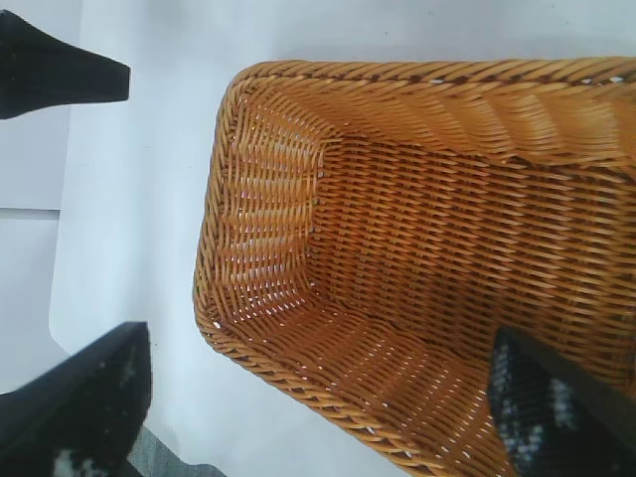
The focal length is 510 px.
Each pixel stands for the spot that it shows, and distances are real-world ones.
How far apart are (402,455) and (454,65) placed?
0.182 m

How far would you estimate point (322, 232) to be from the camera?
37.8 cm

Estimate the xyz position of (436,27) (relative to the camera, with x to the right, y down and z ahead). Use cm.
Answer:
(7.0, -13.0, 32.8)

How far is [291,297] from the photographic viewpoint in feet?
1.231

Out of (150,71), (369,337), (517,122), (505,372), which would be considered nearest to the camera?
(505,372)

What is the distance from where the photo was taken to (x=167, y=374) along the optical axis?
52.3 cm

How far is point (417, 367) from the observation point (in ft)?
0.987

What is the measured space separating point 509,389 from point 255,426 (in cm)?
36.5

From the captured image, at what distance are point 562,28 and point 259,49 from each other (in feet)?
0.796

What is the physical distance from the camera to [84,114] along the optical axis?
634mm

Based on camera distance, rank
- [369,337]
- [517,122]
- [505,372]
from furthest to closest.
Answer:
[369,337] → [517,122] → [505,372]

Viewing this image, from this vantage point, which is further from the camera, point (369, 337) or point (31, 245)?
point (31, 245)

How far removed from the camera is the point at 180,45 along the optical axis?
0.506 meters

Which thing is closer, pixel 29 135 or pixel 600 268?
pixel 600 268

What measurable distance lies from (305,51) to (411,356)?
0.797 ft

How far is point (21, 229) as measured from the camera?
2.191ft

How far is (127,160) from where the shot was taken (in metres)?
0.571

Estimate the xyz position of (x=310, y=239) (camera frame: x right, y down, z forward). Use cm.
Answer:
(-1.2, 0.7, 38.5)

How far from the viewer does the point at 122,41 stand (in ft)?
1.894

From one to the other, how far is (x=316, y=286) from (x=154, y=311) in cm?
23.7

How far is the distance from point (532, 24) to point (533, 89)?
0.109 metres

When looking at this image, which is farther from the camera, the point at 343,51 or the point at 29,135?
the point at 29,135

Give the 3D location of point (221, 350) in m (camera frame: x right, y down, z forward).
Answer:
(-0.066, 0.075, 0.319)
